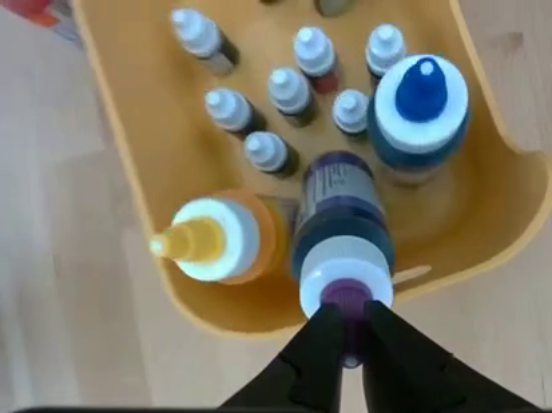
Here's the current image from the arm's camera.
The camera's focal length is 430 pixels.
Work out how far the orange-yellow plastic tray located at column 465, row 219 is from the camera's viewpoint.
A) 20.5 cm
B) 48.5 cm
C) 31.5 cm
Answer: A
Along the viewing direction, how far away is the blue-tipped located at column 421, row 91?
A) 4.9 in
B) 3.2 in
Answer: A
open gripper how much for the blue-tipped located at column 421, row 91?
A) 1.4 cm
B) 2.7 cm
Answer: A
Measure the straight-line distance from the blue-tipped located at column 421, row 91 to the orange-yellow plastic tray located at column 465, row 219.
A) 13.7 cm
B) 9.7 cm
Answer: B
